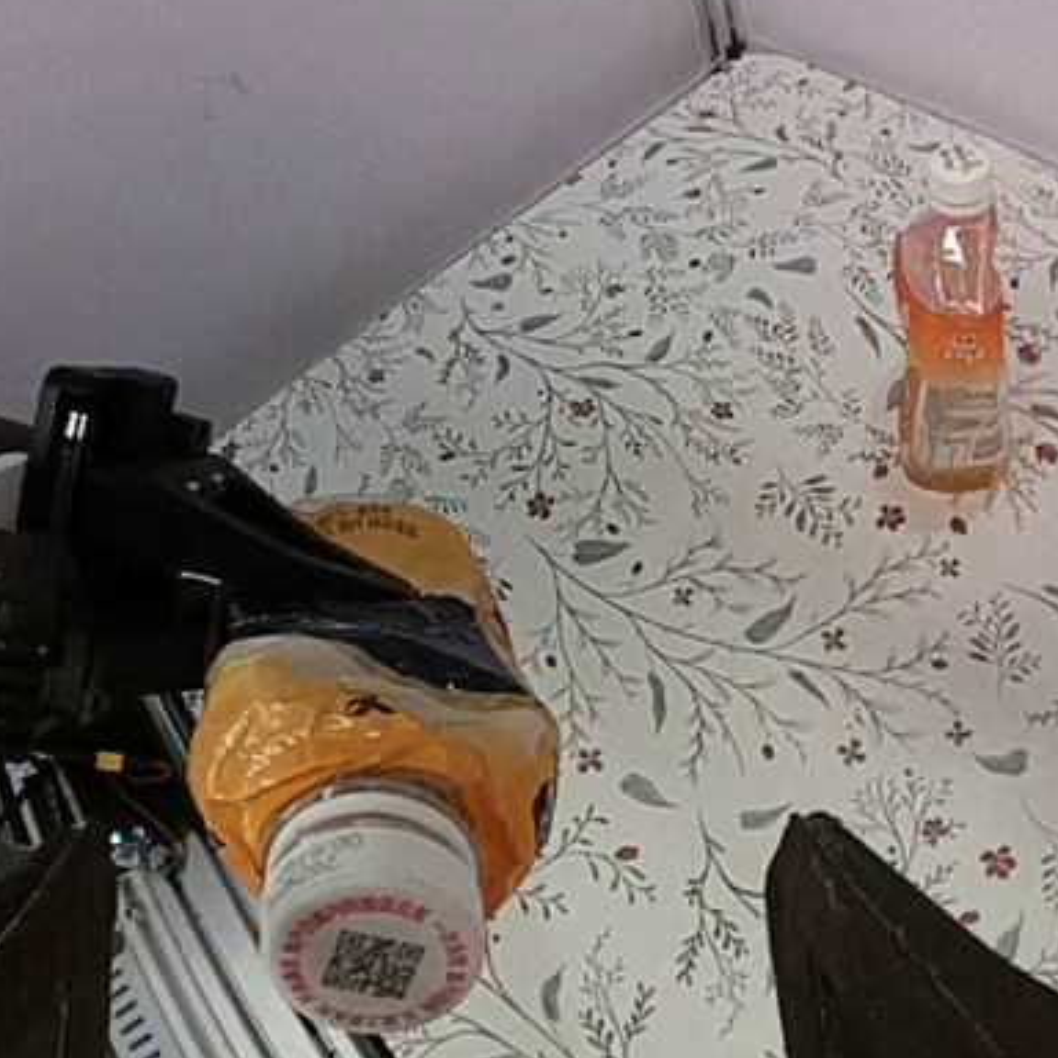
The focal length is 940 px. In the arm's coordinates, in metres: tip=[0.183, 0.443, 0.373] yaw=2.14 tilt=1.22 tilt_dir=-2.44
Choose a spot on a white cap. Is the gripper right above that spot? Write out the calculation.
White cap: at (373, 910)
Where the gripper would land: (720, 1030)
Error right in the picture ≈ -0.016 m
Error up in the picture ≈ 0.001 m
Picture right, in the arm's axes = (cos(yaw), sin(yaw)) = (cos(2.14), sin(2.14)) = (-0.539, 0.842)
Picture up, in the arm's axes = (-sin(yaw), cos(yaw)) = (-0.842, -0.539)
Move = error right × picture right + error up × picture up = -0.016 × (-0.539, 0.842) + 0.001 × (-0.842, -0.539) = (0.008, -0.014) m
Goal = tip + move = (0.183, 0.443) + (0.008, -0.014) = (0.191, 0.429) m
Length of the move = √(0.008² + (-0.014)²) = 0.016 m
Lined up (within 0.02 m)? 0.016 < 0.02, so yes
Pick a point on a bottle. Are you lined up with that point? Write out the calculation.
Bottle: at (949, 279)
Where the gripper would land: (720, 1030)
Error right in the picture ≈ 0.170 m
Error up in the picture ≈ 0.262 m
Picture right, in the arm's axes = (cos(yaw), sin(yaw)) = (cos(2.14), sin(2.14)) = (-0.539, 0.842)
Picture up, in the arm's axes = (-sin(yaw), cos(yaw)) = (-0.842, -0.539)
Move = error right × picture right + error up × picture up = 0.170 × (-0.539, 0.842) + 0.262 × (-0.842, -0.539) = (-0.312, 0.002) m
Goal = tip + move = (0.183, 0.443) + (-0.312, 0.002) = (-0.129, 0.445) m
Length of the move = √((-0.312)² + 0.002²) = 0.312 m
Lined up (within 0.02 m)? 0.312 ≥ 0.02, so no
